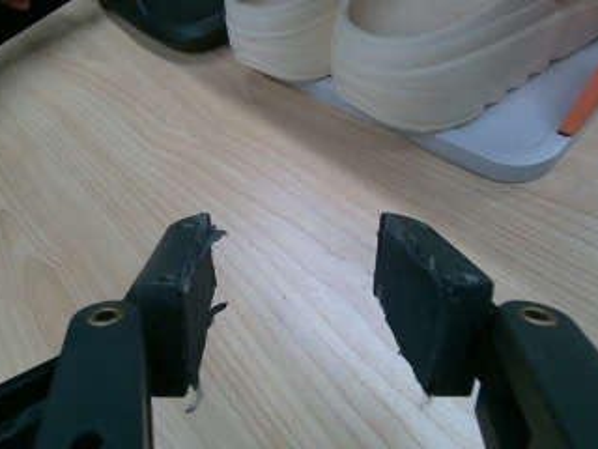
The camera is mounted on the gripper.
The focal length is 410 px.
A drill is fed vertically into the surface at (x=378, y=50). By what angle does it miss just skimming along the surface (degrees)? about 25 deg
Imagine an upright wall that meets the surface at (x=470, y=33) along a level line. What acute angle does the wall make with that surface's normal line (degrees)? about 61 deg
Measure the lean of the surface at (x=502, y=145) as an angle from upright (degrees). about 85 deg
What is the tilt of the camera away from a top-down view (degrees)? about 35 deg
